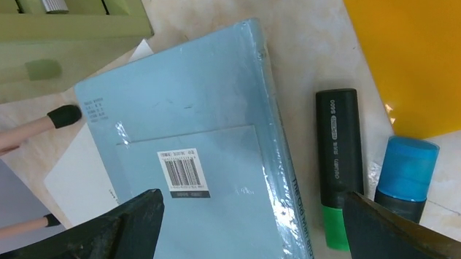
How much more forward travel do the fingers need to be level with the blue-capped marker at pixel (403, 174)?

2.4 cm

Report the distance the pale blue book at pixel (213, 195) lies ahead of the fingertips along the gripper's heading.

2.5 cm

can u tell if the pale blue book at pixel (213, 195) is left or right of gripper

Left

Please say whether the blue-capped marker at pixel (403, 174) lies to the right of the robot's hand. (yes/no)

Yes

